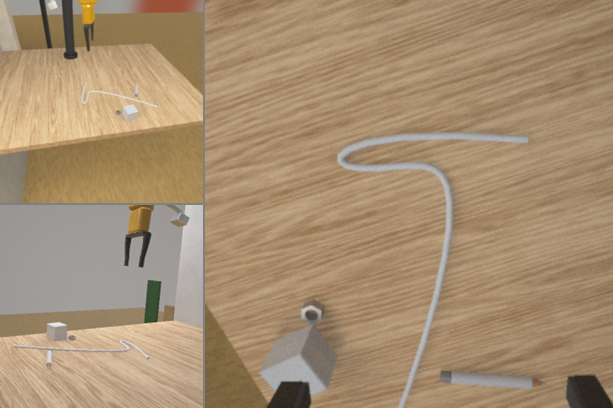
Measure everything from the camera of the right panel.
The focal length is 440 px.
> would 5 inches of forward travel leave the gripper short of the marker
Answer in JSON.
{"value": true}
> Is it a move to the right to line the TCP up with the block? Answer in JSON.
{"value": false}
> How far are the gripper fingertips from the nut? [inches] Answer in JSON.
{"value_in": 11.9}
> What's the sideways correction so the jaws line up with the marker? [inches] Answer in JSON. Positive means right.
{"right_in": 2.2}
